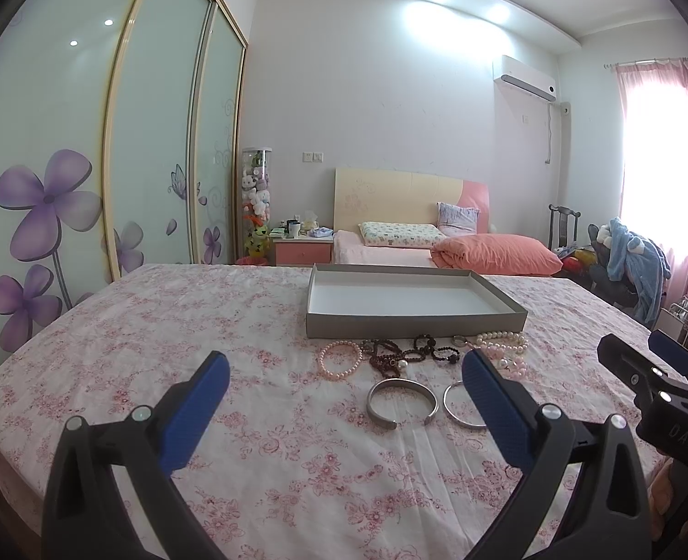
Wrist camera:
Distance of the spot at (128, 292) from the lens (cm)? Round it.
42 cm.
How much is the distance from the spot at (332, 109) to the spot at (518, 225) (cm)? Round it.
221 cm.
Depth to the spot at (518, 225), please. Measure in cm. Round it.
257 cm.
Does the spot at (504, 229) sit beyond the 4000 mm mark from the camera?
No.
